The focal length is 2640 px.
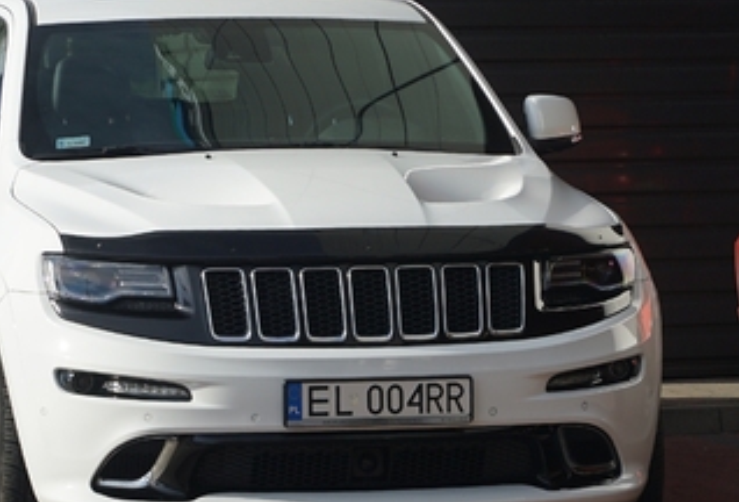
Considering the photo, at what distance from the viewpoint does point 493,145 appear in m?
8.48

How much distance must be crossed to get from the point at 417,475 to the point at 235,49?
1.93m

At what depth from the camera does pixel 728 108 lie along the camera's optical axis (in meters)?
13.1

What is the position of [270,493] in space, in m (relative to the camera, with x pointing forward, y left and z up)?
(7.20, 0.27, -0.66)

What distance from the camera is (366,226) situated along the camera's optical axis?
7.34 metres

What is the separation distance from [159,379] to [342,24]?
2.13 metres

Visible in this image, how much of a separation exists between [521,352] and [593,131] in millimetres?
5704

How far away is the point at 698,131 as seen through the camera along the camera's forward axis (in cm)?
1303

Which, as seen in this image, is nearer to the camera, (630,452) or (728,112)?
(630,452)

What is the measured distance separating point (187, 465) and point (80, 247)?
2.22 ft

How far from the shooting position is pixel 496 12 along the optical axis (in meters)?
12.8

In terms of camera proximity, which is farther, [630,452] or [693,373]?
[693,373]

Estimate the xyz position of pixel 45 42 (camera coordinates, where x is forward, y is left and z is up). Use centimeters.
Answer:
(858, 106, 68)

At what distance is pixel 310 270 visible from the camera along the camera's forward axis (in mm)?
7246

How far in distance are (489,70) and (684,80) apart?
0.99m

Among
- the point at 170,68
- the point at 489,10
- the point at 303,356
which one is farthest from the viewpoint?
the point at 489,10

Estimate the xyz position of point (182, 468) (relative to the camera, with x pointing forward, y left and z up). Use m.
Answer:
(7.18, 0.51, -0.59)

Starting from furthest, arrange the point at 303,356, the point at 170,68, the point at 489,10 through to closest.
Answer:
1. the point at 489,10
2. the point at 170,68
3. the point at 303,356

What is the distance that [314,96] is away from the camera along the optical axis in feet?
28.0

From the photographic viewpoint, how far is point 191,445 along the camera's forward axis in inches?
281

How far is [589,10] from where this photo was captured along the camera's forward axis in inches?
508

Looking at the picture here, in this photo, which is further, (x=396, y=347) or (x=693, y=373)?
(x=693, y=373)

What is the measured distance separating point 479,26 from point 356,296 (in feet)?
18.6
